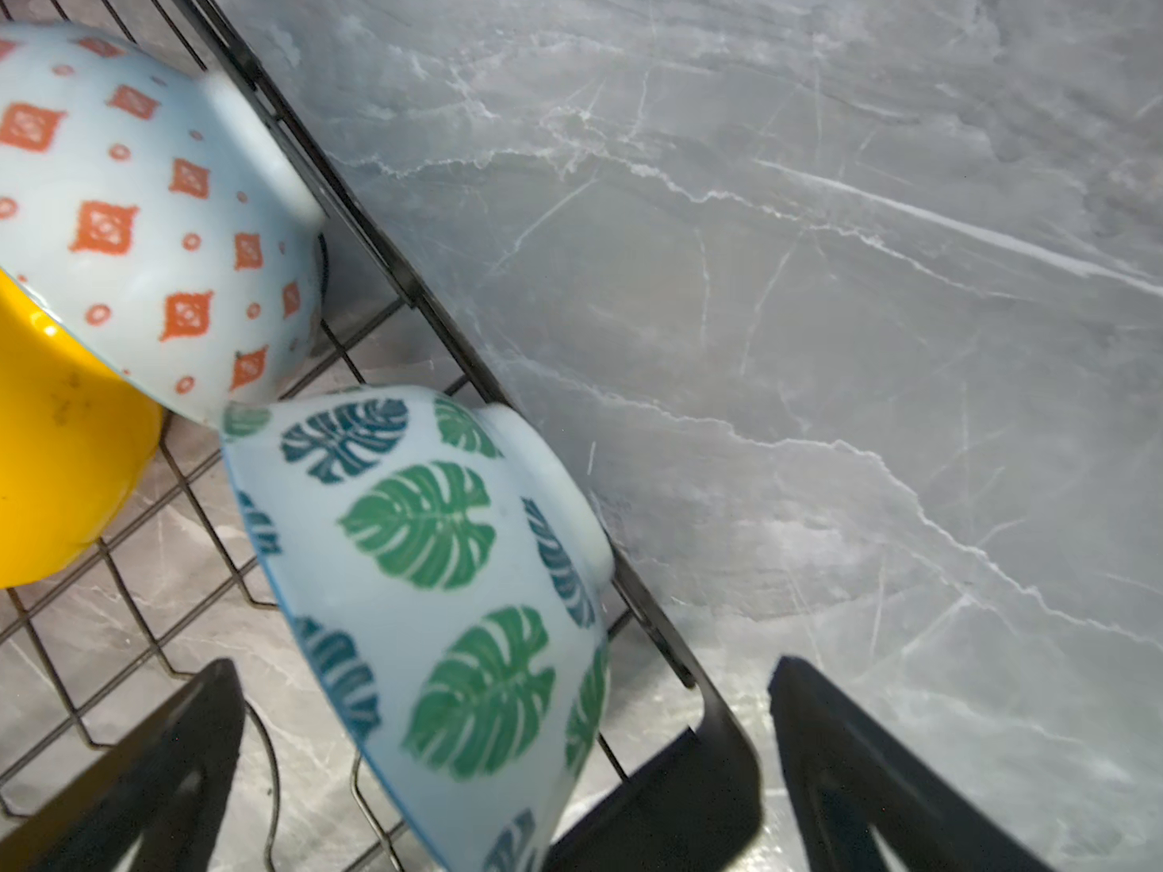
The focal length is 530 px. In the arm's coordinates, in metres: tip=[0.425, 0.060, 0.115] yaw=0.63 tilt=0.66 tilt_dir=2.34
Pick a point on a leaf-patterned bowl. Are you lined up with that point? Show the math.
Leaf-patterned bowl: pixel (431, 543)
Spot straight below the gripper: (511, 689)
Error right in the picture ≈ -0.013 m
Error up in the picture ≈ 0.024 m
Picture right, in the arm's axes = (cos(yaw), sin(yaw)) = (cos(0.63), sin(0.63)) = (0.808, 0.589)
Picture up, in the arm's axes = (-sin(yaw), cos(yaw)) = (-0.589, 0.808)
Move = error right * picture right + error up * picture up = -0.013 * (0.808, 0.589) + 0.024 * (-0.589, 0.808) = (-0.025, 0.012) m
New position = tip + move = (0.425, 0.060) + (-0.025, 0.012) = (0.400, 0.072) m
Length of the move = sqrt((-0.025)^2 + 0.012^2) = 0.028 m
Lined up (within 0.02 m)? 0.028 >= 0.02, so no
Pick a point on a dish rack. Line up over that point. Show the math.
Dish rack: pixel (679, 817)
Spot straight below the gripper: (511, 689)
Error right in the picture ≈ 0.039 m
Error up in the picture ≈ -0.045 m
Picture right, in the arm's axes = (cos(yaw), sin(yaw)) = (cos(0.63), sin(0.63)) = (0.808, 0.589)
Picture up, in the arm's axes = (-sin(yaw), cos(yaw)) = (-0.589, 0.808)
Move = error right * picture right + error up * picture up = 0.039 * (0.808, 0.589) + (-0.045) * (-0.589, 0.808) = (0.058, -0.013) m
New position = tip + move = (0.425, 0.060) + (0.058, -0.013) = (0.483, 0.047) m
Length of the move = sqrt(0.058^2 + (-0.013)^2) = 0.059 m
Already lined up (within 0.02 m)? 0.059 >= 0.02, so no
